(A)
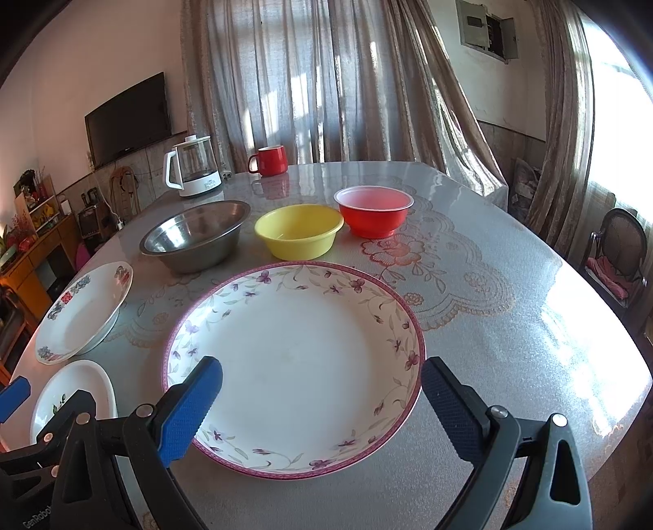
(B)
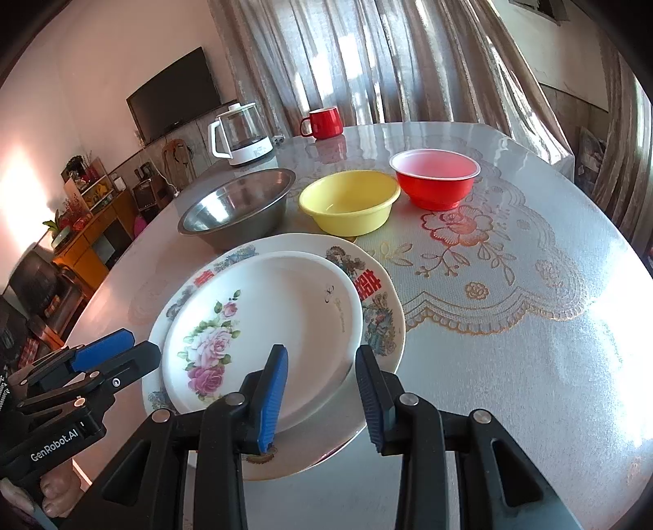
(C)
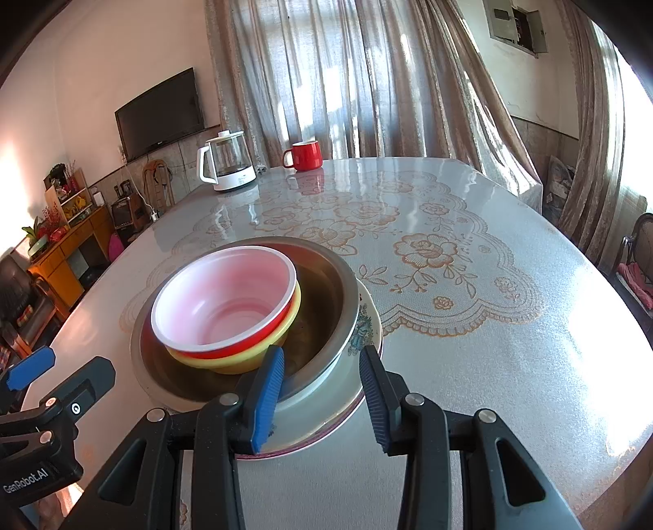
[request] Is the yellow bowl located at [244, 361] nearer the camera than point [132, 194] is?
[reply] yes
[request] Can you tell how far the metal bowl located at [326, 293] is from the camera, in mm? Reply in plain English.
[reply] The metal bowl located at [326, 293] sits about 196 mm away.
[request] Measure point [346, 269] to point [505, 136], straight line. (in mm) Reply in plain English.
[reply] Approximately 2011 mm.
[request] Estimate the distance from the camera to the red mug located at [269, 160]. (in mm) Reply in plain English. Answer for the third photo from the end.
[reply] It's about 670 mm away.
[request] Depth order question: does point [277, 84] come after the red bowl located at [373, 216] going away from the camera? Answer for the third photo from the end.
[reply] yes
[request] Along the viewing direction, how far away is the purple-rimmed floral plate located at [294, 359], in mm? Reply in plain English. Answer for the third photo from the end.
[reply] About 196 mm from the camera.
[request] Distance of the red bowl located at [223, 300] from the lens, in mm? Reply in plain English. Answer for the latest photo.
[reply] 217 mm or so.
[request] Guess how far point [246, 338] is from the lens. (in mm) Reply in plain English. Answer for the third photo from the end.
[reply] Around 213 mm.
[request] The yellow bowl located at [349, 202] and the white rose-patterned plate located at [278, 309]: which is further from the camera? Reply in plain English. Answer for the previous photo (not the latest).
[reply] I'd go with the yellow bowl.
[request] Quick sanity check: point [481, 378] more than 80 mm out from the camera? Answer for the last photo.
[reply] yes
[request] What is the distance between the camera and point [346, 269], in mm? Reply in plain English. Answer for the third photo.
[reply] That's 185 mm.
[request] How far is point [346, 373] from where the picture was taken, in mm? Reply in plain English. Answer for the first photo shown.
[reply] 182 mm, roughly.
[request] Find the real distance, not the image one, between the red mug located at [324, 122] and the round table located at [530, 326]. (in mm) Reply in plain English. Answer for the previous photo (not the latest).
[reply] The distance is about 672 mm.
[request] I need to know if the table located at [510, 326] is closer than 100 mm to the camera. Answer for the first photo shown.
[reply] no
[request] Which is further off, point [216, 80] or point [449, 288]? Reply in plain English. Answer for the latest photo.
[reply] It would be point [216, 80].
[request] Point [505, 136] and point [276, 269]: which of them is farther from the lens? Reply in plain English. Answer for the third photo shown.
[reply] Point [505, 136] lies farther out.
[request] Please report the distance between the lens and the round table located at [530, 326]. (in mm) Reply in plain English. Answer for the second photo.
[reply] I'd estimate 147 mm.
